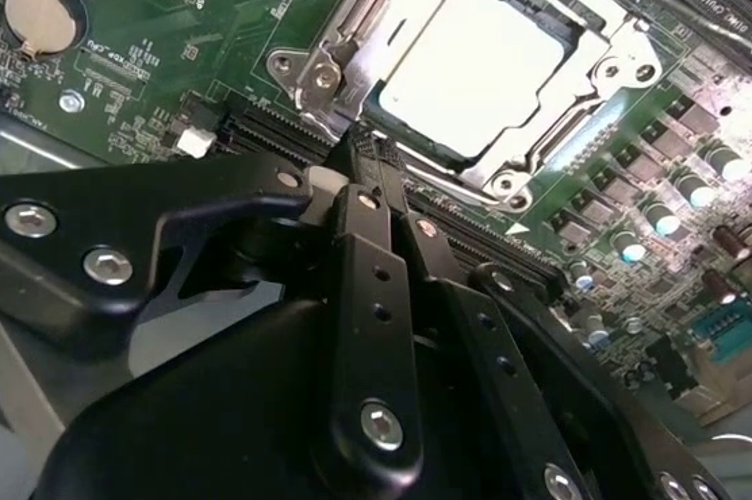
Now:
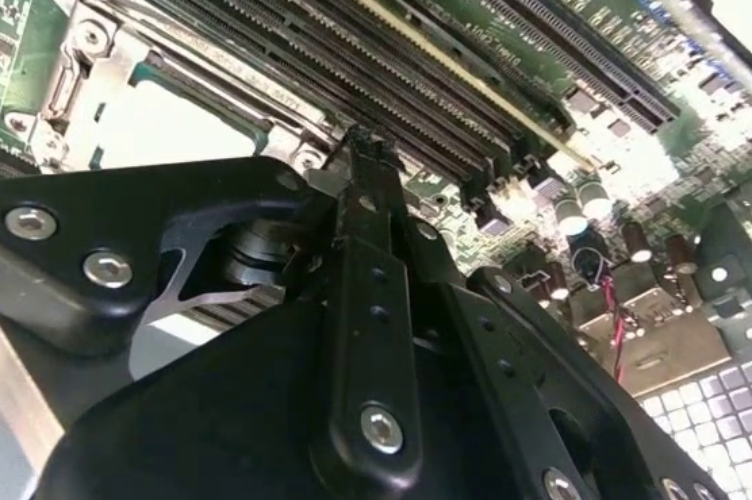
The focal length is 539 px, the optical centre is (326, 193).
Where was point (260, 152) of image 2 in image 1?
[567, 59]
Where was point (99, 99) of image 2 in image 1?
[401, 14]
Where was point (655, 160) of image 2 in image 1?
out of view
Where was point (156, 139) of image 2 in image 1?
[455, 58]
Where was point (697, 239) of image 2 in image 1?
out of view
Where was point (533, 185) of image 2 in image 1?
out of view
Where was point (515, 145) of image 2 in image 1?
out of view
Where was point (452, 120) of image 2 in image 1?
out of view
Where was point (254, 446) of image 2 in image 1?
on the gripper
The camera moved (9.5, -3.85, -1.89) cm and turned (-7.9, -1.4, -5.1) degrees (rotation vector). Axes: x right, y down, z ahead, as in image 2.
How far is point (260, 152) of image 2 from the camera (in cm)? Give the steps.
Match in image 1: (567, 59)
Lens distortion: small
With the camera's turn undone = (567, 59) rotated by (7.9, 1.4, 5.1) degrees = (609, -1)
Disparity in x = 609 - 260 = 349 px
Pixels from centre = 609 - 326 = 283 px
Depth = (focal length * move right - pixels from centre * move ahead) / disparity = (539 * 9.5 - 283 * (-1.89)) / 349 = (5120.5 - (-534.87)) / 349 = 5655.37 / 349 = 16.2 cm
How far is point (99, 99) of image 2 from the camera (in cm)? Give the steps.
Match in image 1: (401, 14)
Lens distortion: small
With the camera's turn undone = (401, 14) rotated by (7.9, 1.4, 5.1) degrees = (439, -65)
Disparity in x = 439 - 99 = 340 px
Pixels from centre = 439 - 326 = 113 px
Depth = (focal length * move right - pixels from centre * move ahead) / disparity = (539 * 9.5 - 113 * (-1.89)) / 340 = (5120.5 - (-213.57)) / 340 = 5334.07 / 340 = 15.7 cm
